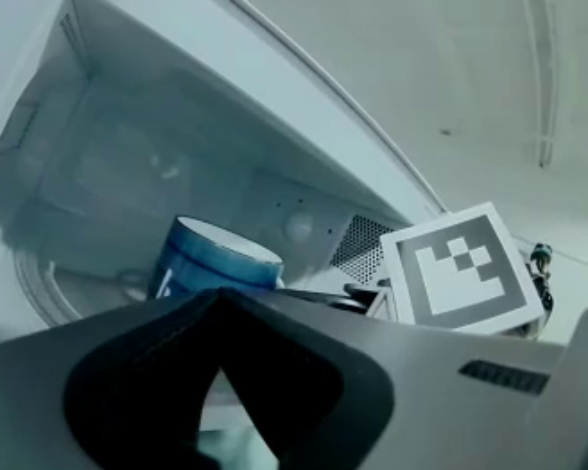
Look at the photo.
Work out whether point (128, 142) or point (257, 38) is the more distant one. Point (128, 142).
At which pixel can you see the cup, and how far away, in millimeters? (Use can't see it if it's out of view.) (217, 257), 163mm
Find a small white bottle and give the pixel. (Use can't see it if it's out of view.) can't see it
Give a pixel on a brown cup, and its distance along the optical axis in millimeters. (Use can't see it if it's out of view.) can't see it
